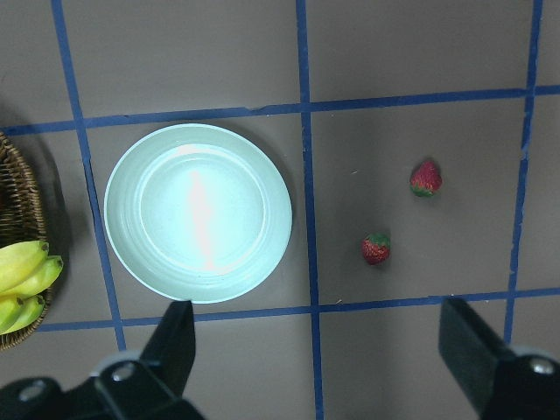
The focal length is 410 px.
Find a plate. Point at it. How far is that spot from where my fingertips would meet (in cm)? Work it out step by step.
Where the fingertips would meet: pixel (316, 308), depth ~ 15.9 cm
Plate: pixel (197, 210), depth ~ 45.0 cm
Forward = object depth - fingertip depth = 45.0 - 15.9 = 29.1 cm
Right of the fingertips ~ -11.0 cm
Down from the fingertips ~ -3.7 cm
Total distance = sqrt(forward**2 + right**2 + down**2) = sqrt(29.1**2 + (-11.0)**2 + (-3.7)**2) = 31.3 cm
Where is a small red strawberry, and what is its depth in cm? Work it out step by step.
Pixel: (376, 245)
Opposite edges: (375, 234), (375, 264)
Apparent size = 264 - 234 = 30 px
True size ~ 3.4 cm
Distance from the camera = focal length * true size / apparent size = 410 * 3.4 / 30 = 46.5 cm
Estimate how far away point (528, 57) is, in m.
0.423
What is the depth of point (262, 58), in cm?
41.6
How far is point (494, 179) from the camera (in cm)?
45.7
